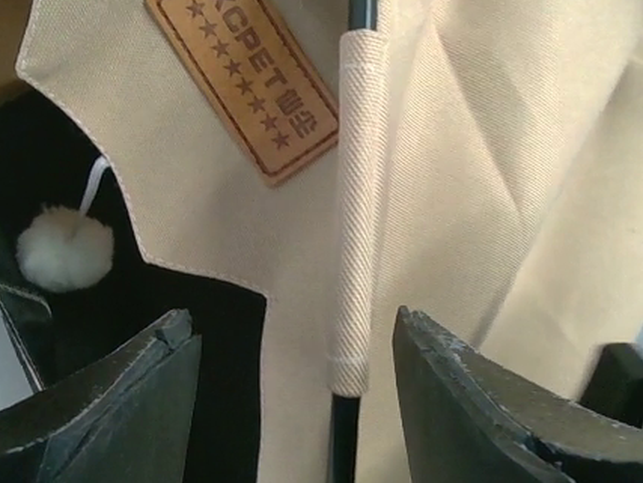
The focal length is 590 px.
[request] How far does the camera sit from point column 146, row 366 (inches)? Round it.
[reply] around 4in
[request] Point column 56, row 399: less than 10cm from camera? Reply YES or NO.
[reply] YES
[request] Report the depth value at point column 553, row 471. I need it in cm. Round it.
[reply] around 6cm
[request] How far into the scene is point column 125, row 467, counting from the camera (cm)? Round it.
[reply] around 9cm
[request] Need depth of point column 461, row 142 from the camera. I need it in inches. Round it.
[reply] around 7in
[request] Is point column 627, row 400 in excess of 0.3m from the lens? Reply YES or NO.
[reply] NO
